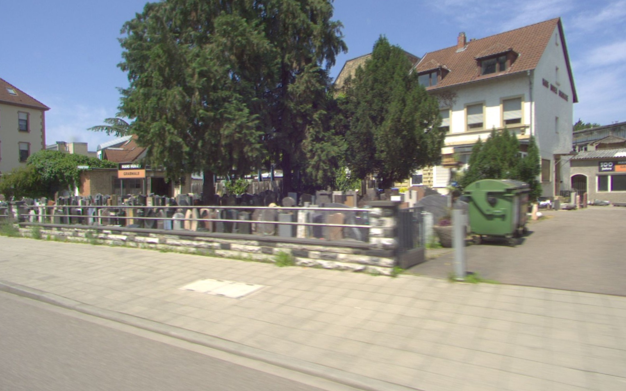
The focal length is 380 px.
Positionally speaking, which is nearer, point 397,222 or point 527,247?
point 397,222

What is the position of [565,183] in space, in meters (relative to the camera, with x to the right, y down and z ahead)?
(18.90, -0.84, 28.71)

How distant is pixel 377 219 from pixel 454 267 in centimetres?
157

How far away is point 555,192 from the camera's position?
2714 centimetres

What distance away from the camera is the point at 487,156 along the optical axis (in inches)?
617

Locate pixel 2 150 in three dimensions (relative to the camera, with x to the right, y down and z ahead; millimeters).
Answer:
(-33968, -4711, 41841)

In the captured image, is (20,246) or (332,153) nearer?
(20,246)

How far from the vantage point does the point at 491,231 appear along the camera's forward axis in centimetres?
852

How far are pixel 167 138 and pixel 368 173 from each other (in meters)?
10.6

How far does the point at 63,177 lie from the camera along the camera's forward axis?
32157mm

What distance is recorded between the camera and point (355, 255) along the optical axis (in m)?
6.40

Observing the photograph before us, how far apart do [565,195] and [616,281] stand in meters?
25.8

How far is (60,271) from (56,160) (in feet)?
101

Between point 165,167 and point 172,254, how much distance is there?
6034mm

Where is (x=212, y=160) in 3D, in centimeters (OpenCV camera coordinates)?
(-345, -116, 1311)

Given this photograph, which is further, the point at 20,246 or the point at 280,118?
the point at 280,118

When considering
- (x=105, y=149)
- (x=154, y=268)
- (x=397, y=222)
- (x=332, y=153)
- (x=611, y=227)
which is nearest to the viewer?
(x=397, y=222)

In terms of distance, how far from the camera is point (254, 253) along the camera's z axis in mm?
7607

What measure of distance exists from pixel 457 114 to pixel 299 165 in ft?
47.0

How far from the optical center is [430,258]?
7.43 m

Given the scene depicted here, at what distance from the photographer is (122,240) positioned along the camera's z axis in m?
9.90

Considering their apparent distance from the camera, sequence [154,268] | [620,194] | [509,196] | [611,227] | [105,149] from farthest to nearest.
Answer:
[105,149], [620,194], [611,227], [509,196], [154,268]

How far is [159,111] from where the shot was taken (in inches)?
501
